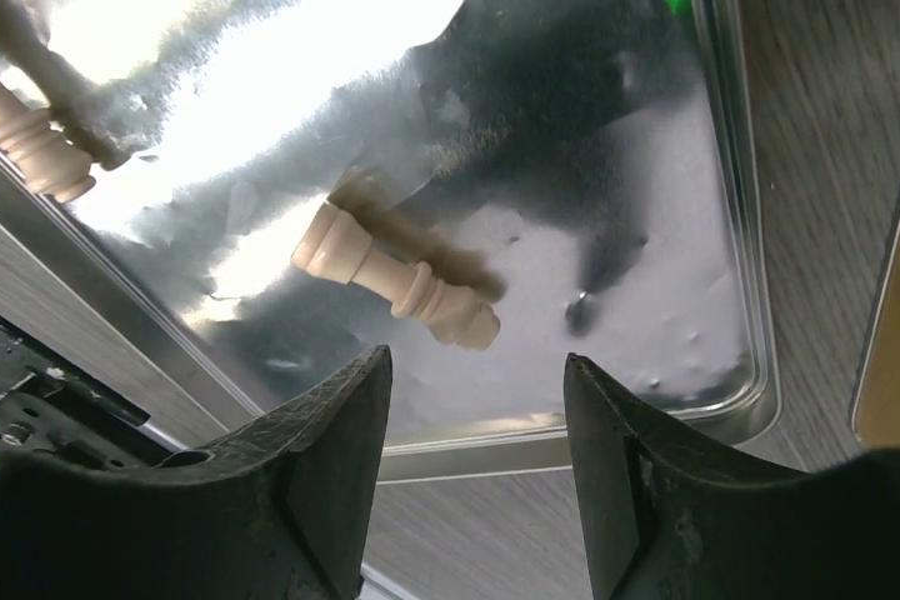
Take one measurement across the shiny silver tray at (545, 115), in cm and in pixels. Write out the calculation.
Real size: about 20.0 cm
Edge pixels: (19, 240), (760, 240)
Size in the image = 760 - 19 = 741 px
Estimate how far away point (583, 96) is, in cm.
11.0
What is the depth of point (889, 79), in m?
0.10
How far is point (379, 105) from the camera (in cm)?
11.9
